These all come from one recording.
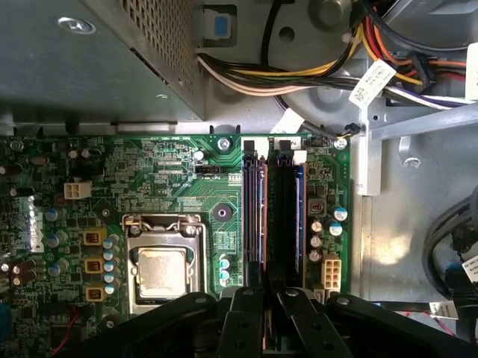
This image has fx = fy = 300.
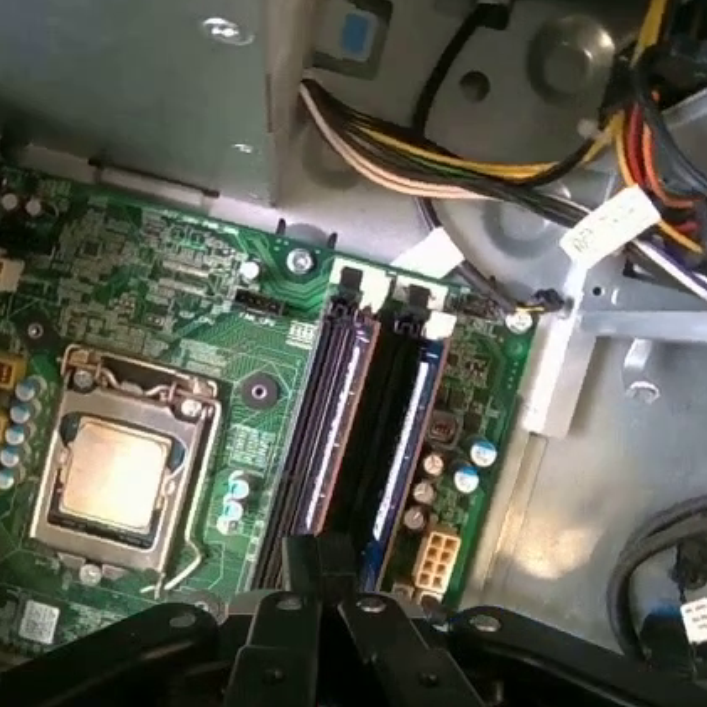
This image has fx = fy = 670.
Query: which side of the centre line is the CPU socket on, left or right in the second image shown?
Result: left
